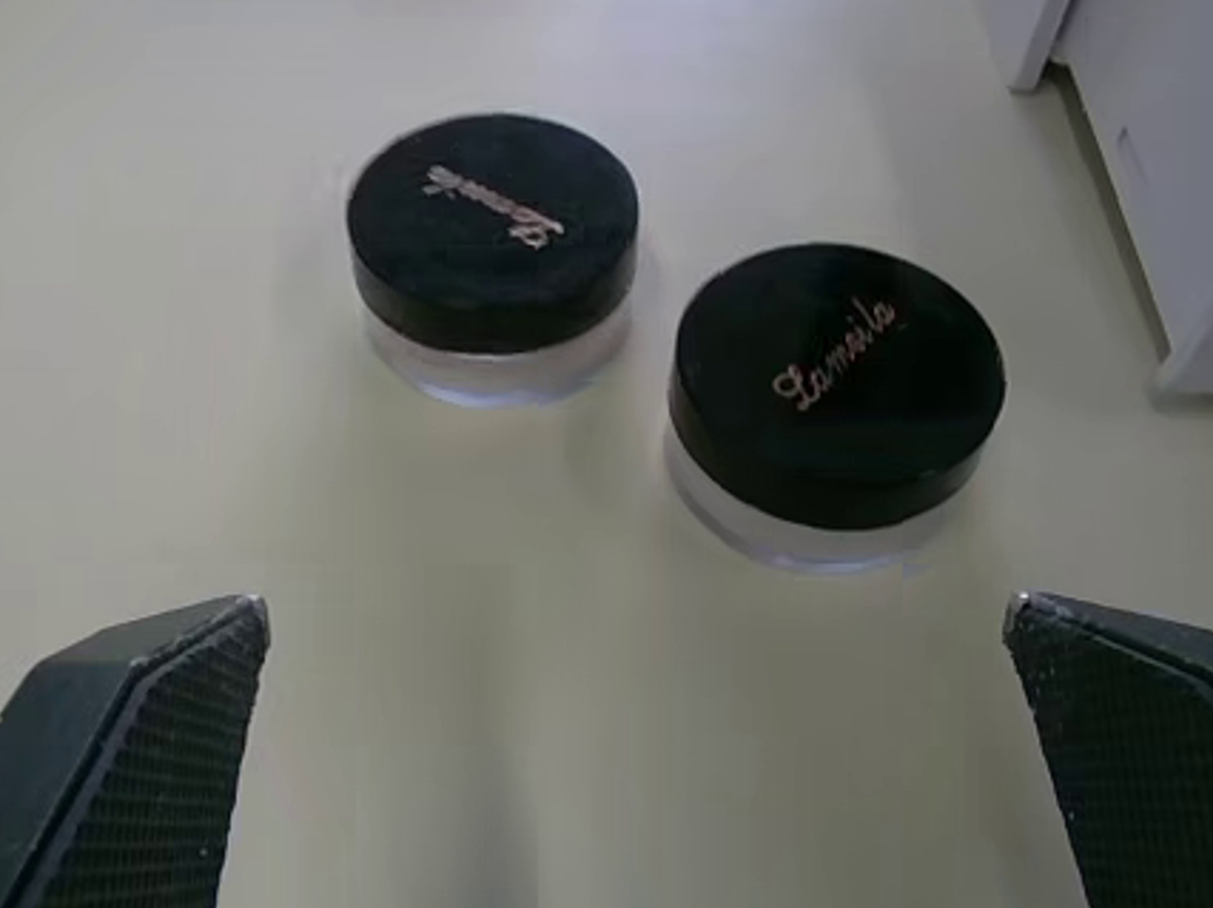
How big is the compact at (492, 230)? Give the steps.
True size: about 5.6 cm
Endpoints: (492, 115), (492, 402)
Size in the image = 402 - 115 = 287 px
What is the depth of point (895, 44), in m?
0.264
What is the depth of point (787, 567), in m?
0.182
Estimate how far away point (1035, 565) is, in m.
0.181
